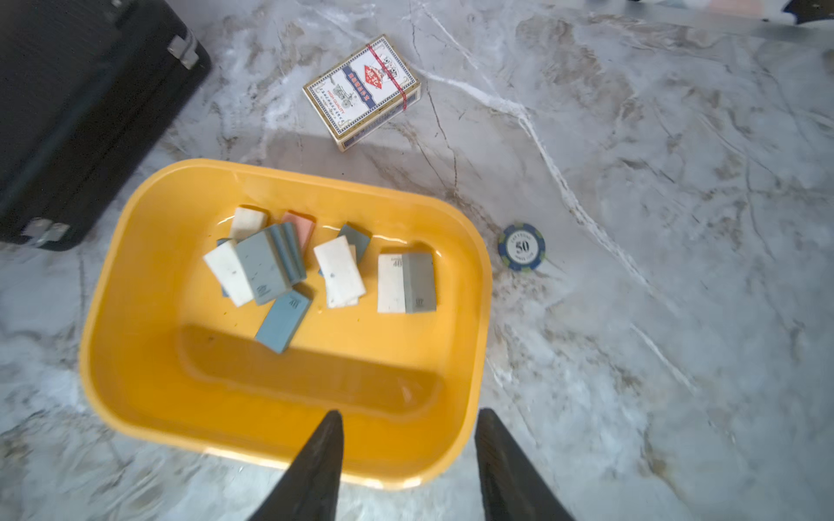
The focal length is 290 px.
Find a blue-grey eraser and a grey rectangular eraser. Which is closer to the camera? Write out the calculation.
Blue-grey eraser: pixel (288, 311), depth ≈ 22.9 cm
Grey rectangular eraser: pixel (256, 250), depth ≈ 20.7 cm
Depths: 20.7 < 22.9
Closer to the camera: grey rectangular eraser
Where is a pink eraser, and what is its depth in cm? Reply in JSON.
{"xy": [305, 225], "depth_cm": 23.8}
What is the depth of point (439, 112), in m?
0.269
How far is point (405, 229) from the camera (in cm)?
23.4
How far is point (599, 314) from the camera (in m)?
0.242
